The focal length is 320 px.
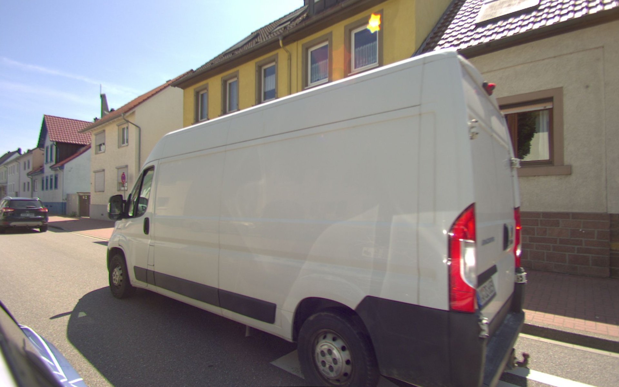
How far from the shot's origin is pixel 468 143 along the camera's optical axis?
5.91ft

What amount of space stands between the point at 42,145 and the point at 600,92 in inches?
1758

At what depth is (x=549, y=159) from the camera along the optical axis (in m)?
1.56

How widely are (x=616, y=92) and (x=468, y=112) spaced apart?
2.00 feet

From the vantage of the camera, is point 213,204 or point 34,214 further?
point 34,214

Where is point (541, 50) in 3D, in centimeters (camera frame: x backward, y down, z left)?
(-164, -70, -121)

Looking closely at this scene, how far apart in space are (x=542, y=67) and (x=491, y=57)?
265mm

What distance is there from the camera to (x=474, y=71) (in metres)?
1.83

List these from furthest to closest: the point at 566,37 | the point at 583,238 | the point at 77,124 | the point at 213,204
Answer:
the point at 77,124, the point at 213,204, the point at 566,37, the point at 583,238

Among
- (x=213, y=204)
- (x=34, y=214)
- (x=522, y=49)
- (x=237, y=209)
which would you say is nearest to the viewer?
(x=522, y=49)

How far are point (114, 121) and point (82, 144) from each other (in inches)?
632

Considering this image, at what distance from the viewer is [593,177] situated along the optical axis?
56.7 inches

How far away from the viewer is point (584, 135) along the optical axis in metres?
1.47

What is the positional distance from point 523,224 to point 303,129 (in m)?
1.65

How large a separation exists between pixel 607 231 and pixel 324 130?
172 centimetres

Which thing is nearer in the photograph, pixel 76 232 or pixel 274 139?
pixel 274 139

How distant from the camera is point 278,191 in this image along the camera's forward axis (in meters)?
2.72

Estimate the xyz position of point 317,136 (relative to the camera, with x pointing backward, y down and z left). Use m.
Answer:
(-2.52, -0.42, -0.10)

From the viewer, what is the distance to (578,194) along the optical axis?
1462 mm

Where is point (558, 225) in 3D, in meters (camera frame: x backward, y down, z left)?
(-1.49, 0.15, -1.18)

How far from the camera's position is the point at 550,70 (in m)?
1.59

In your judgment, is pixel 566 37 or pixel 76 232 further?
pixel 76 232

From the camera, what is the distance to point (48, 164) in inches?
1307
